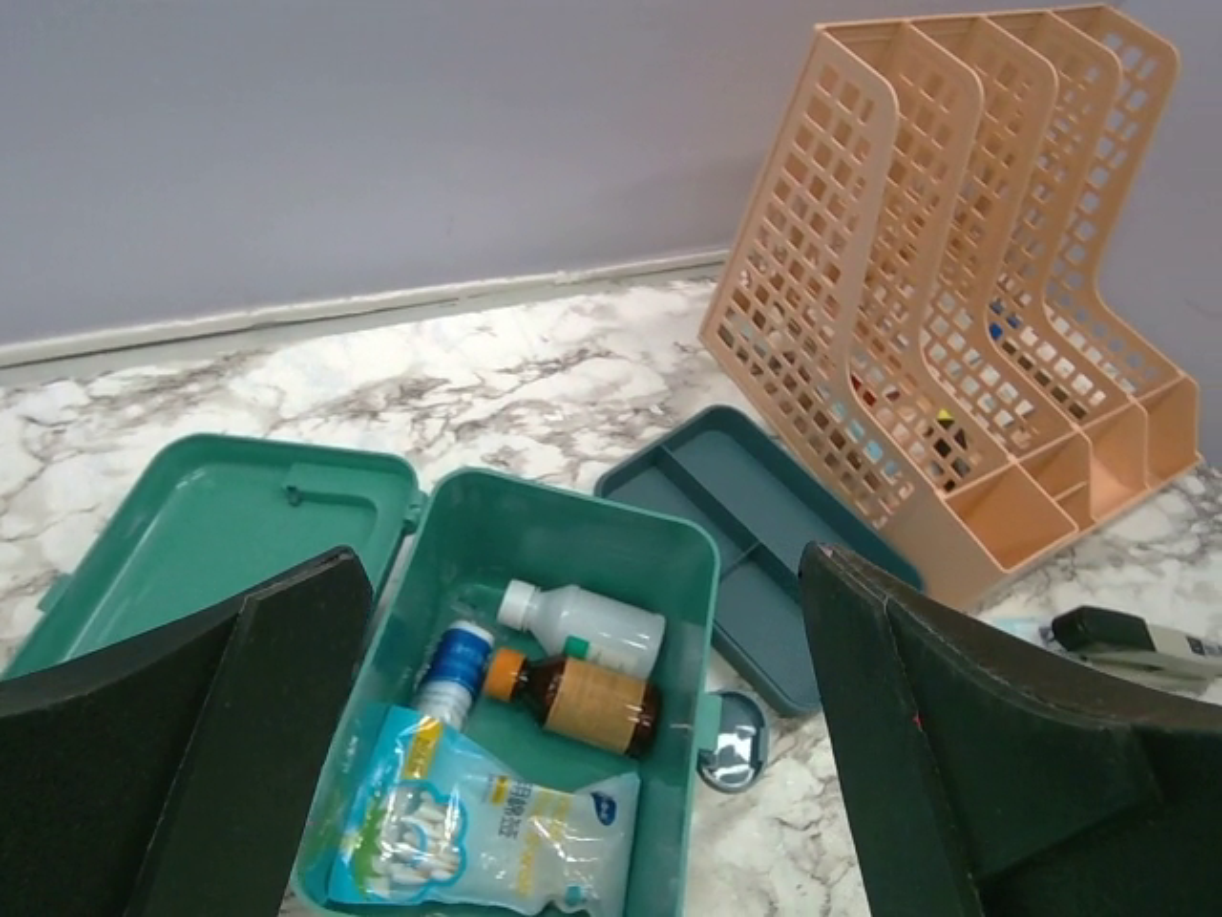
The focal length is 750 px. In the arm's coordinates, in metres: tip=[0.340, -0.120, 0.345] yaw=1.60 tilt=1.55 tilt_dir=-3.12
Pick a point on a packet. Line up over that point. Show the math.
Packet: pixel (447, 830)
Where the gripper would land: (495, 862)
Offset right in the picture ≈ -0.025 m
Offset up in the picture ≈ 0.013 m
Picture right, in the arm's axes = (cos(yaw), sin(yaw)) = (cos(1.60), sin(1.60)) = (-0.029, 1.000)
Picture up, in the arm's axes = (-sin(yaw), cos(yaw)) = (-1.000, -0.029)
Move = offset right · picture right + offset up · picture up = -0.025 · (-0.029, 1.000) + 0.013 · (-1.000, -0.029) = (-0.012, -0.025) m
New position = tip + move = (0.340, -0.120) + (-0.012, -0.025) = (0.328, -0.145) m
Distance to move = √((-0.012)² + (-0.025)²) = 0.028 m
Lined up before moving (within 0.02 m)? 0.028 ≥ 0.02, so no
